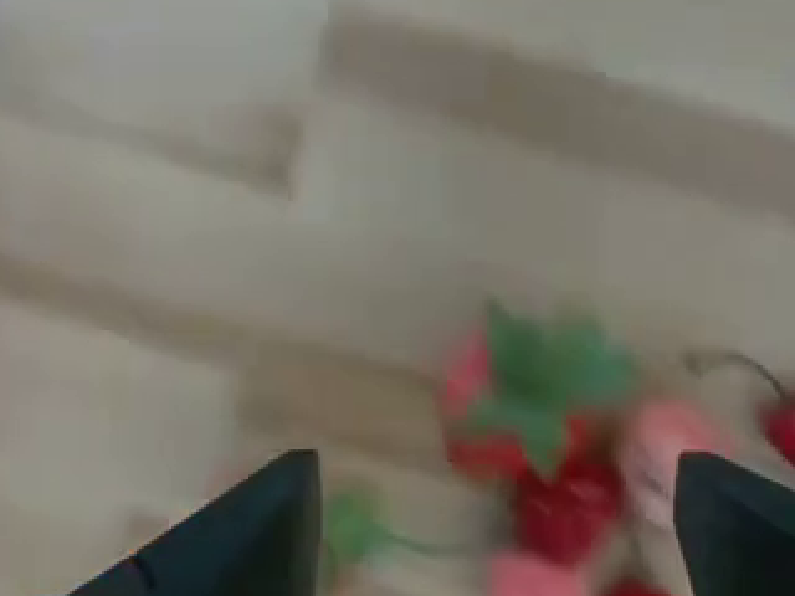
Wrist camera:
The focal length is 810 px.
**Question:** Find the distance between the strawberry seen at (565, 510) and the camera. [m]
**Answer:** 0.176

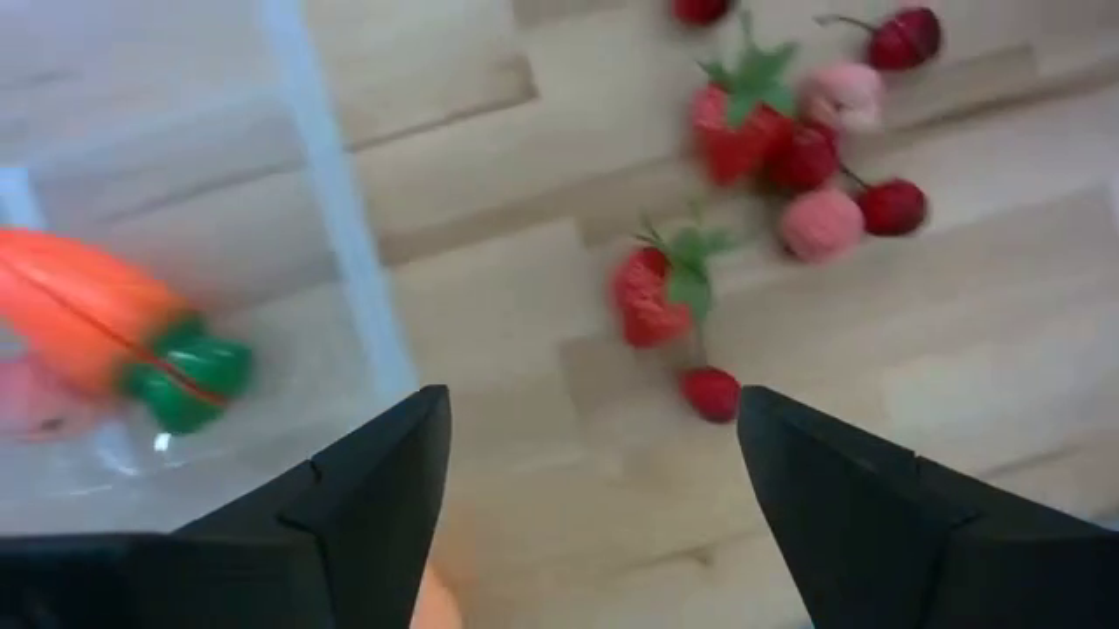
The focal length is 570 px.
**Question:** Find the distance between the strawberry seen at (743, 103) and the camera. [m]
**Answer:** 0.178

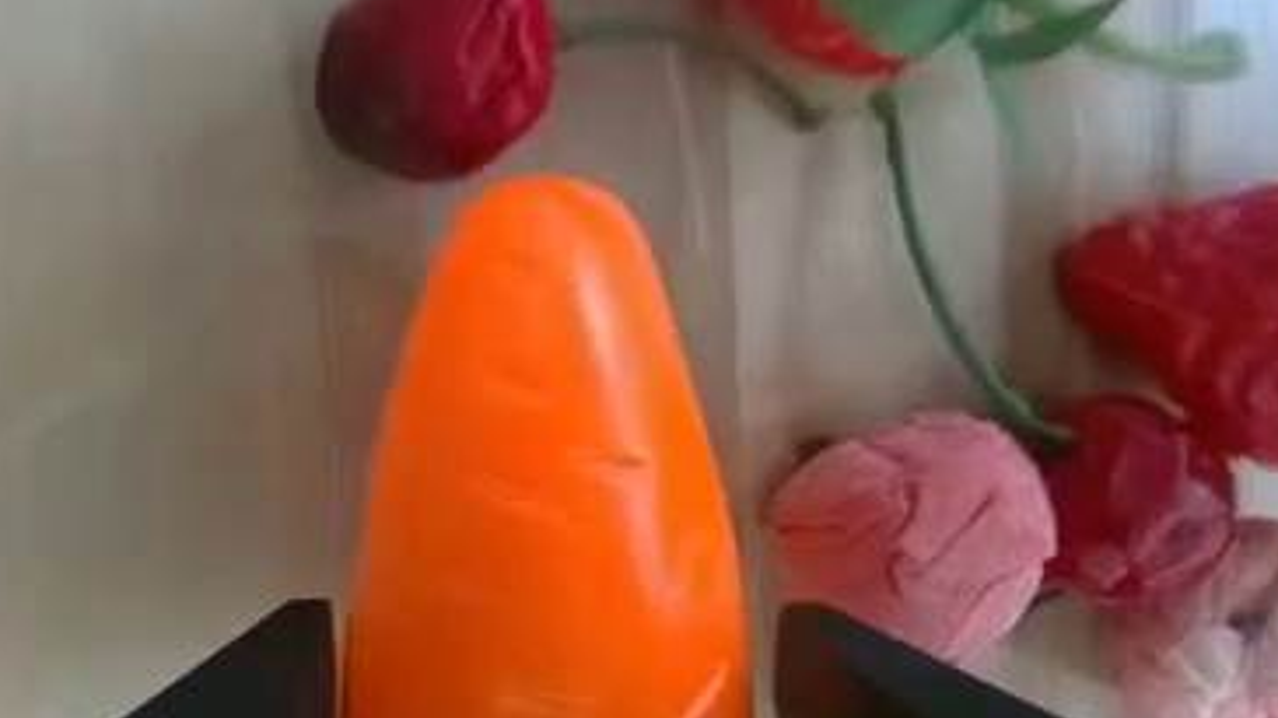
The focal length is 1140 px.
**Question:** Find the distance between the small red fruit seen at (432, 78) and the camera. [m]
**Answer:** 0.093

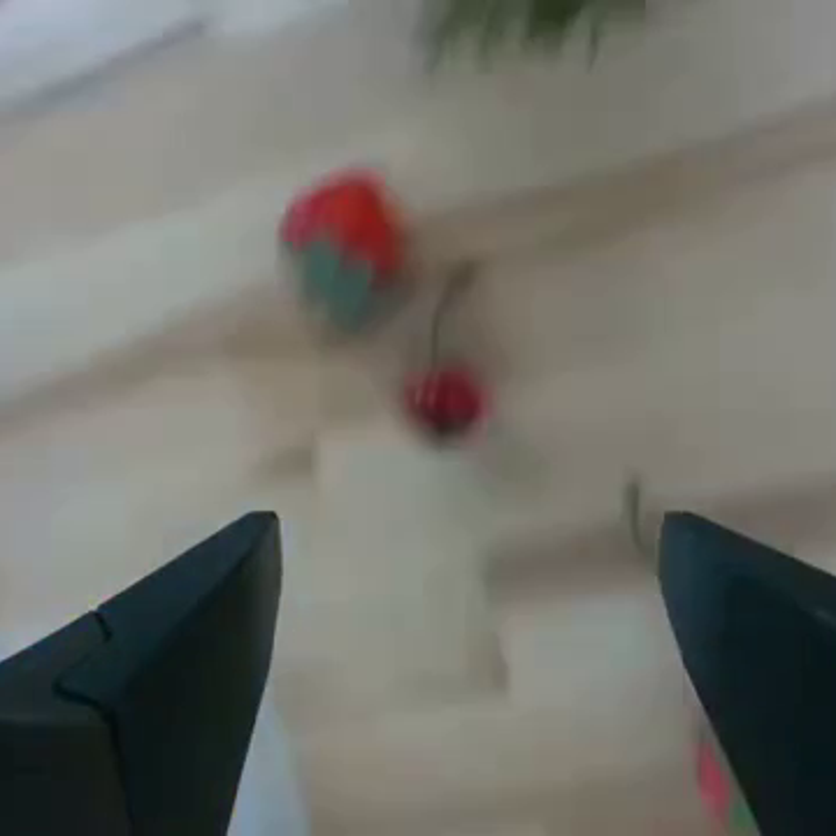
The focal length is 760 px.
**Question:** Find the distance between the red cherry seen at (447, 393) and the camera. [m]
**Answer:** 0.233

